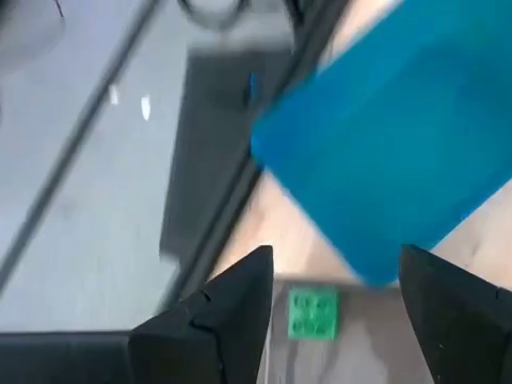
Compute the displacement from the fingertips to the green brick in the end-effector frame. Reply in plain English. Expressed in the hand's own frame, the displacement to the green brick is 3 millimetres left, 96 millimetres down and 92 millimetres forward.
